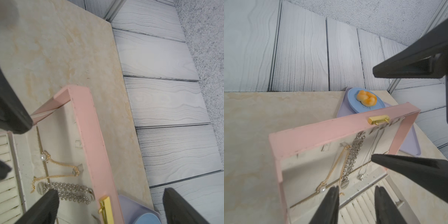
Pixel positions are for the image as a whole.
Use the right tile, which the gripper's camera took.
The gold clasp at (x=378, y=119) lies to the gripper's right.
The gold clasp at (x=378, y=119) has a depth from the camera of 155 millimeters.
